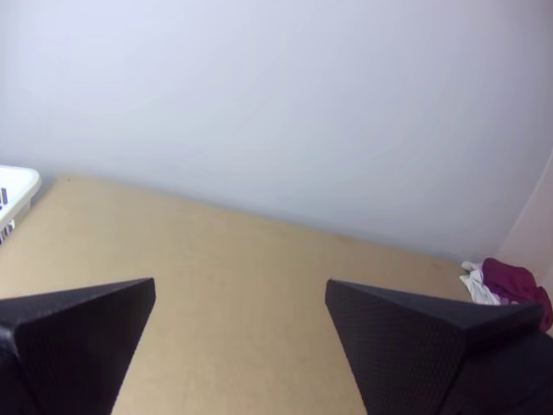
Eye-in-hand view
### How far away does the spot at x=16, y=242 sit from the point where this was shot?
roughly 28.7 cm

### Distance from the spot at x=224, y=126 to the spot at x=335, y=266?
roughly 36.6 cm

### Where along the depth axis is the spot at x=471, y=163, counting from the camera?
roughly 73.9 cm

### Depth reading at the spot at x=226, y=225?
roughly 51.8 cm

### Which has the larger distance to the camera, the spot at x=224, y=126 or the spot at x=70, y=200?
the spot at x=224, y=126

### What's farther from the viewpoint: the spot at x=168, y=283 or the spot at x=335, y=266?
the spot at x=335, y=266

